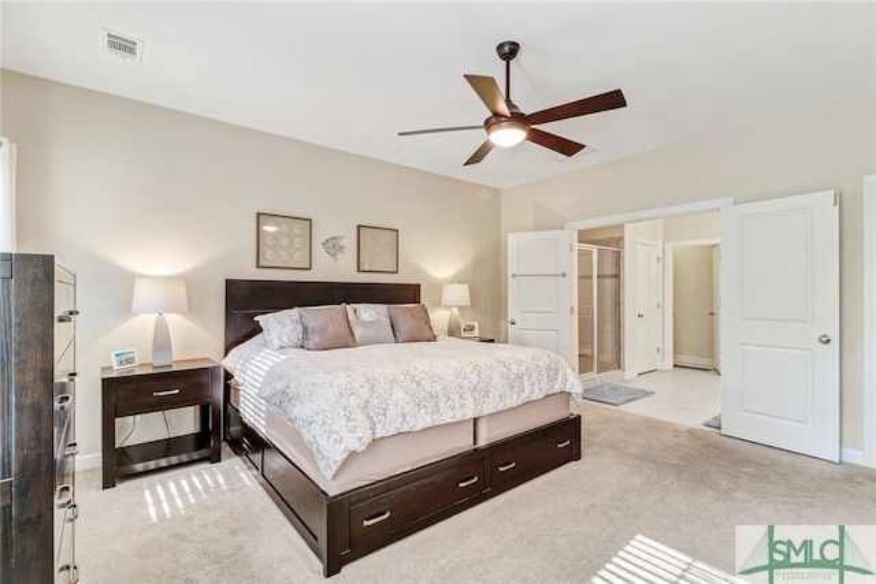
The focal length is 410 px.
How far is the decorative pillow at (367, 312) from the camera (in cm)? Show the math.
Edges: (347, 312), (388, 312)
True size ≈ 37.4 cm
Size in pixels = 388 - 347 = 41 px
Distance = focal length · true size / size in pixels = 410 · 37.4 / 41 = 374.0 cm
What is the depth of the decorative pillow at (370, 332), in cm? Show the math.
Edges: (353, 333), (392, 330)
True size ≈ 33.8 cm
Size in pixels = √((392 - 353)² + (333 - 330)²) = 39 px
Distance = focal length · true size / size in pixels = 410 · 33.8 / 39 = 355.3 cm
